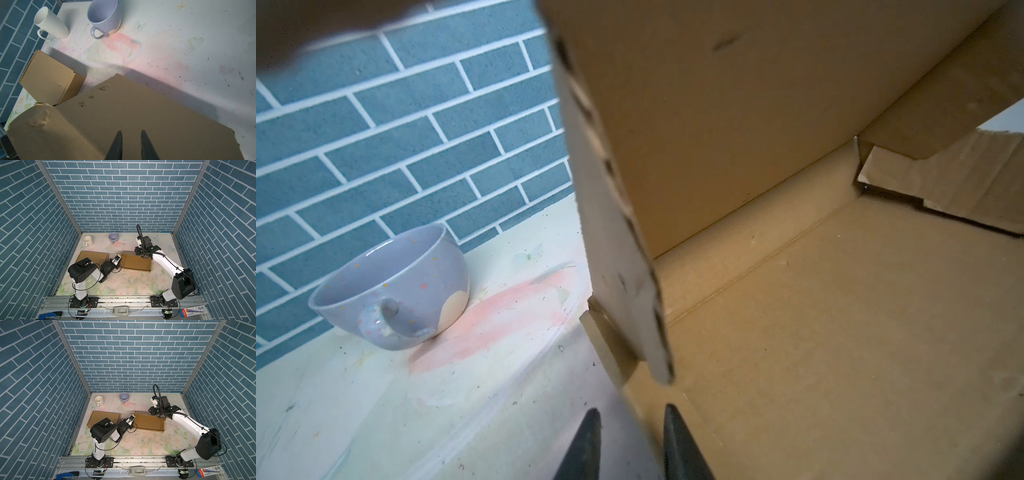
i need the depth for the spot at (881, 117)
211 millimetres
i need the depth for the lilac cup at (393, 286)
222 millimetres
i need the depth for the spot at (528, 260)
347 millimetres
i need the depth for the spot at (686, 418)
137 millimetres
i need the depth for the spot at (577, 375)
198 millimetres
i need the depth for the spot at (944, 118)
186 millimetres
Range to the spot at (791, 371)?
161 millimetres
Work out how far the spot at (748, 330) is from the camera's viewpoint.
188 millimetres
